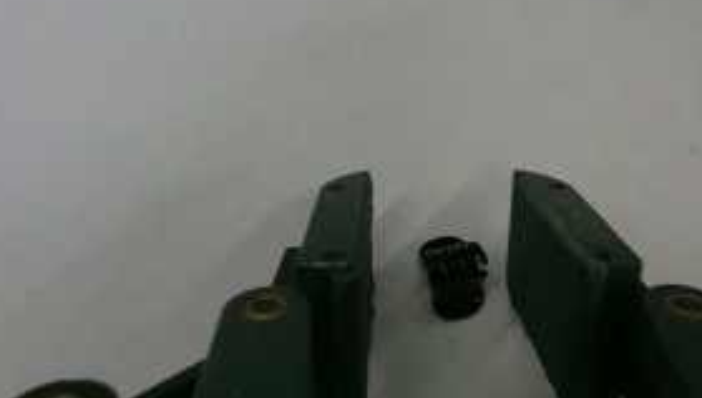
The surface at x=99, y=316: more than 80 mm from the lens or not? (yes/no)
Yes
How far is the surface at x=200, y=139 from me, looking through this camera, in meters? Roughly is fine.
I'd say 0.13 m.
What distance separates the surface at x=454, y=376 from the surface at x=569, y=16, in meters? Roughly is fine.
It comes to 0.10 m.
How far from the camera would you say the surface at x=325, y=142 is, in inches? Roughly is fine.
It's roughly 5 in from the lens.
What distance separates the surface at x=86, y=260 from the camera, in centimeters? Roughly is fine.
Maybe 12 cm.
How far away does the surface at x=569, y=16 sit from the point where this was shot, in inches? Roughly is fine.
Depth: 6 in.
